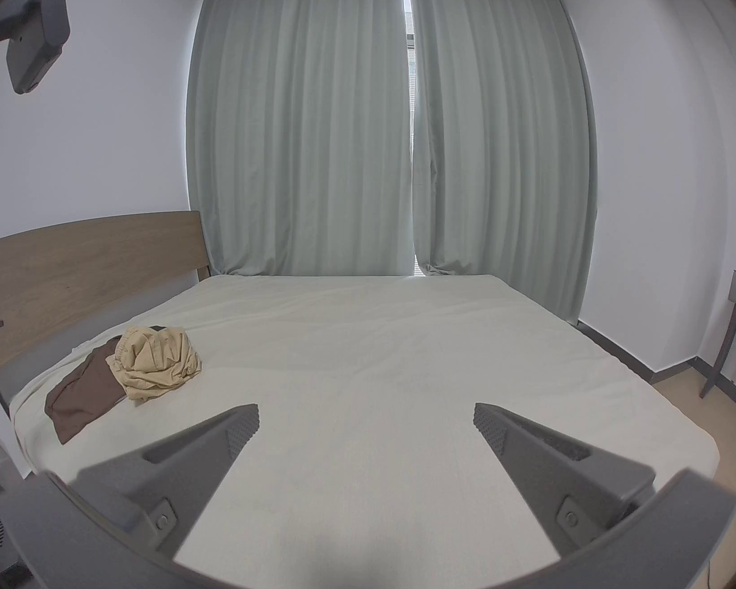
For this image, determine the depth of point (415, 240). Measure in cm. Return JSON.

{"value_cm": 139.7}

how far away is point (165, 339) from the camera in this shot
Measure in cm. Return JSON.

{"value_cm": 49.3}

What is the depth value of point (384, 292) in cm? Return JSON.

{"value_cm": 113.7}

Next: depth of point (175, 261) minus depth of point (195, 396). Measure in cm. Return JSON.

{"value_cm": 69.4}

